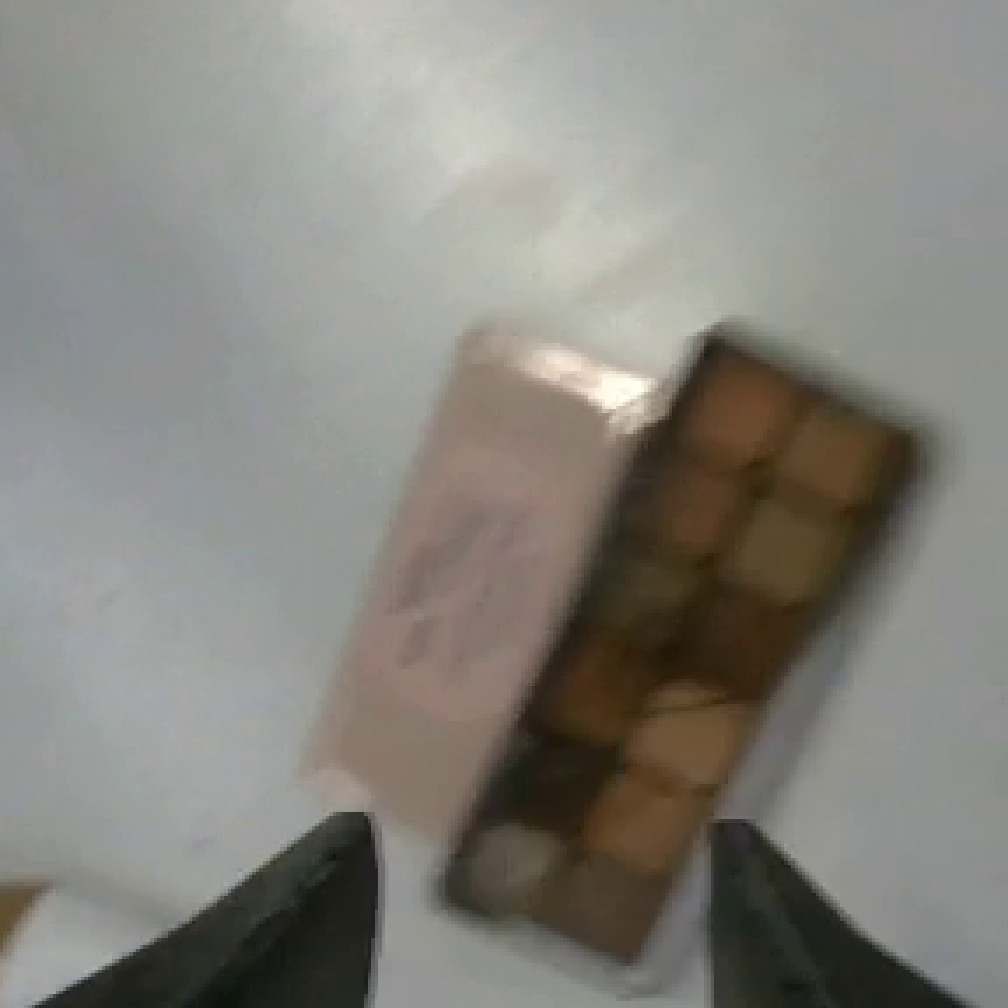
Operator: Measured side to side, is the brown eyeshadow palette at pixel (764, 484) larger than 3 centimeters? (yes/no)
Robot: Yes.
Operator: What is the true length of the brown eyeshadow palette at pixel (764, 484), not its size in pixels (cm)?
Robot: 11.9 centimeters.
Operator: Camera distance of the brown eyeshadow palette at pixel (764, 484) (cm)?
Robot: 26.4 centimeters.
